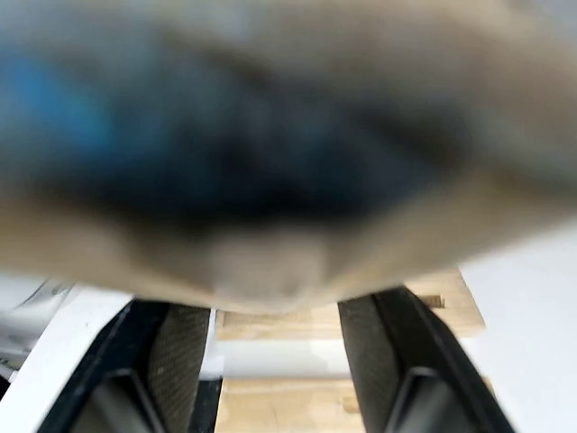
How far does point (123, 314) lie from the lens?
6.3cm

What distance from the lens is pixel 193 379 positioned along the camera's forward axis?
0.07 meters

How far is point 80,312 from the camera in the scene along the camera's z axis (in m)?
0.22

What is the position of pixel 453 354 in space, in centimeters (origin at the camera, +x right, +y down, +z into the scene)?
(3.6, 2.6, 5.8)

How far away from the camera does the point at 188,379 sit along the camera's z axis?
0.07 metres

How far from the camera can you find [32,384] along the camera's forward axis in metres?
0.18

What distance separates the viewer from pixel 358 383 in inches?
2.97

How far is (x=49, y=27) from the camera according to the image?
0.09 metres

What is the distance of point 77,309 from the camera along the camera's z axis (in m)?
0.22

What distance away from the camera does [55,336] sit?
0.21 m
